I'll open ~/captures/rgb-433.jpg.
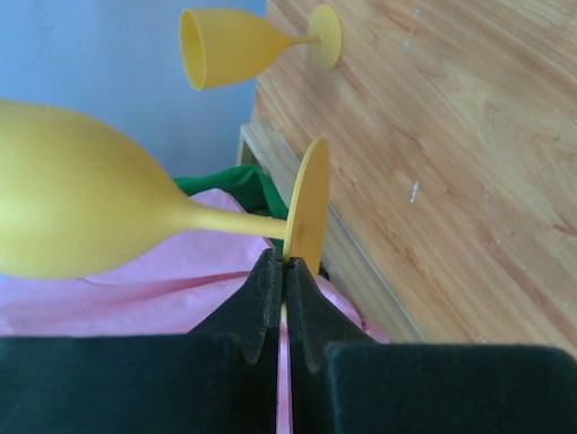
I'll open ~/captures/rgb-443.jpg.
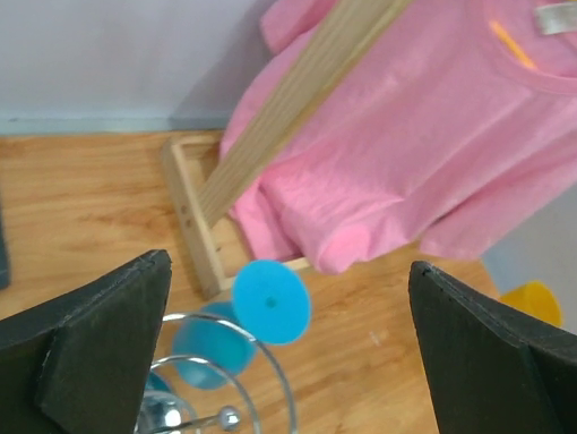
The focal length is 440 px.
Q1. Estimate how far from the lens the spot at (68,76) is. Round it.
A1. The z-distance from the camera to the spot at (68,76) is 56 centimetres.

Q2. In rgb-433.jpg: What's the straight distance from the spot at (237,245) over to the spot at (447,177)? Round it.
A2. Straight-line distance, the spot at (237,245) to the spot at (447,177): 23 centimetres.

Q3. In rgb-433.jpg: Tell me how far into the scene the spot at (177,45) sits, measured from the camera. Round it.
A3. The z-distance from the camera to the spot at (177,45) is 69 centimetres.

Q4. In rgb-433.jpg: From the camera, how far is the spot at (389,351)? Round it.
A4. The distance from the camera to the spot at (389,351) comes out to 3 centimetres.

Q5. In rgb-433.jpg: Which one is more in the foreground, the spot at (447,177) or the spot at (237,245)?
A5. Weighing the spot at (447,177) against the spot at (237,245) for camera distance, the nearer is the spot at (447,177).

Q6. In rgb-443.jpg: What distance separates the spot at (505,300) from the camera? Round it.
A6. Looking through the camera, the spot at (505,300) is about 74 centimetres away.

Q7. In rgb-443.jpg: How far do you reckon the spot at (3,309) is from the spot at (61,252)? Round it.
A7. In the real scene, the spot at (3,309) and the spot at (61,252) are separated by 9 centimetres, point to point.

